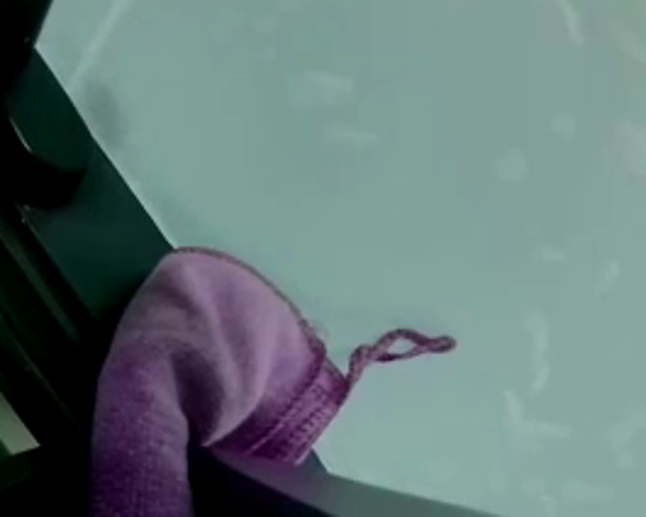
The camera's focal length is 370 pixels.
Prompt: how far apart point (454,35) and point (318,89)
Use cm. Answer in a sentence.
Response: The vector from point (454,35) to point (318,89) has a length of 4.0 cm.

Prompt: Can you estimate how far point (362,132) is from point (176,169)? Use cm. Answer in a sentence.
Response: The distance of point (176,169) from point (362,132) is about 6.7 cm.

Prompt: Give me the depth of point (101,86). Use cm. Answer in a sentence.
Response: Measured from the camera, point (101,86) is 12.0 cm away.

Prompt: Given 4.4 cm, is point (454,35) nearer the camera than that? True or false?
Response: false

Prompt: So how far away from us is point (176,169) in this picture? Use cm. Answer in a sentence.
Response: From the lens, point (176,169) is about 12.8 cm away.

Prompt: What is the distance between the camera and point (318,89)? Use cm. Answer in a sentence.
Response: From the lens, point (318,89) is about 10.7 cm away.

